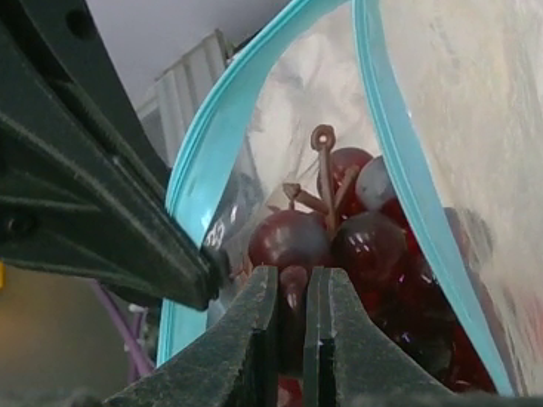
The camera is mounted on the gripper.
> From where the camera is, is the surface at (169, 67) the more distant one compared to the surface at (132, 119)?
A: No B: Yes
B
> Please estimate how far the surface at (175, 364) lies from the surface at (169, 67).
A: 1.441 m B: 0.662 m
B
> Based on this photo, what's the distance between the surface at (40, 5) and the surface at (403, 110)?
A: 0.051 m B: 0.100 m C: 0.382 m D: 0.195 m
B
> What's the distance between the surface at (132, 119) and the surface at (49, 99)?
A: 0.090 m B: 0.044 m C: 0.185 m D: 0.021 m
D
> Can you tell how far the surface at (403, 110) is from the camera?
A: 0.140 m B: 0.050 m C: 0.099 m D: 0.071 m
A
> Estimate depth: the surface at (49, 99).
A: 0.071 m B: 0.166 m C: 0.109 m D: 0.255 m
B
